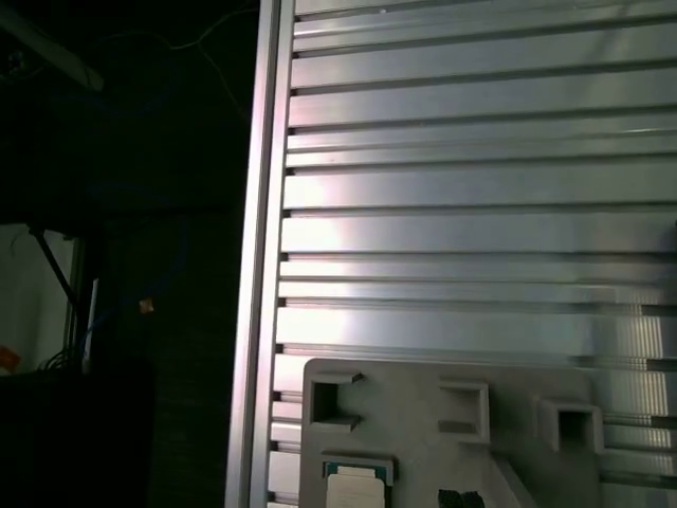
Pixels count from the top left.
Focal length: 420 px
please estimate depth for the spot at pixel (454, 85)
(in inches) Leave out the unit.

13.8

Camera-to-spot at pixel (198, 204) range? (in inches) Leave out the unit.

48.4

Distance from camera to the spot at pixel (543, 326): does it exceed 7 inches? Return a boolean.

true

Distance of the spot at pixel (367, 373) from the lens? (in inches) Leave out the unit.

13.1

